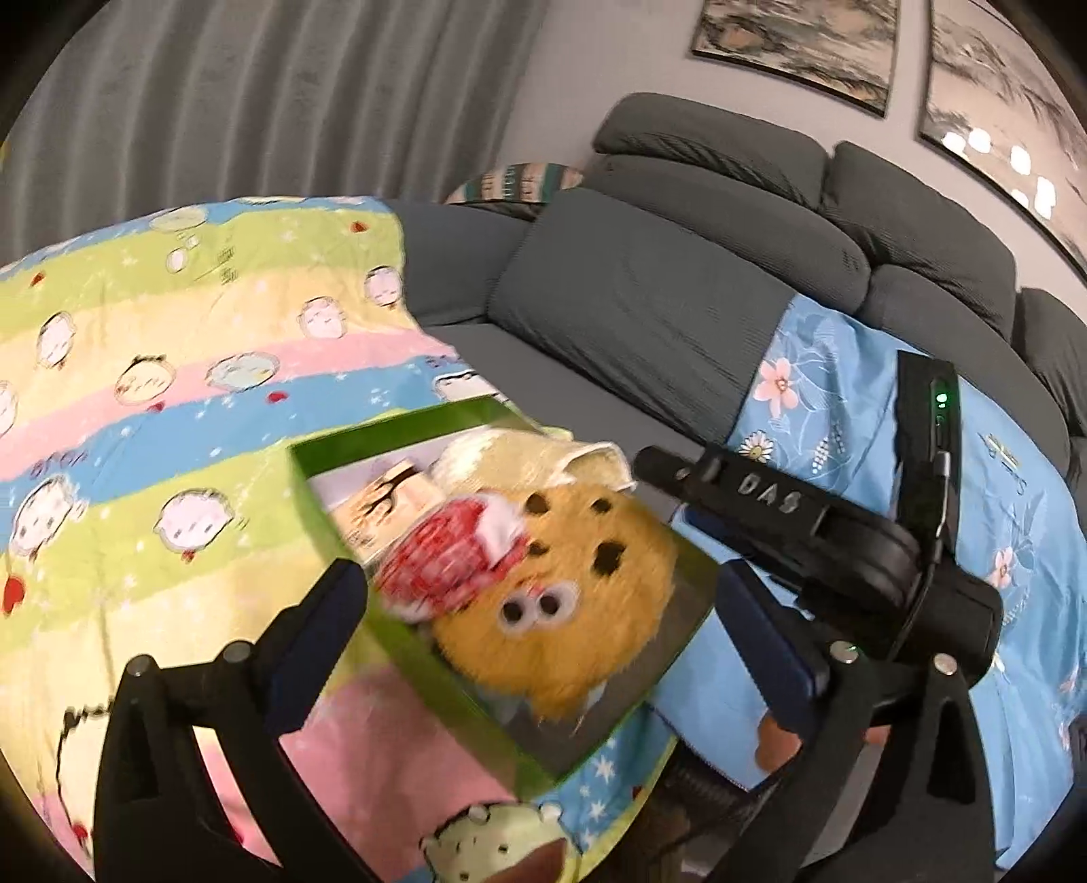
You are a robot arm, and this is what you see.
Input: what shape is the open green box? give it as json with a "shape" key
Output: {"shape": "rectangular"}
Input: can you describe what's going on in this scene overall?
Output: it's a living room with a big sofa, grey curtains and framed pictures on the wall. in front there's an open box holding a few soft items, resting on a colourful cartoon-print cloth. black gripper jaws frame the view, and another black device sits on the right.
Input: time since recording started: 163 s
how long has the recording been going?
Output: it's been going for 163 s.
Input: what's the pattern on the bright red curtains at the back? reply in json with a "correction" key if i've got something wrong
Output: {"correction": "the curtains at the back are grey, not bright red, and they look plain with vertical folds"}
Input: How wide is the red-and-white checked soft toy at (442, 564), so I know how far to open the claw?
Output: 39 mm
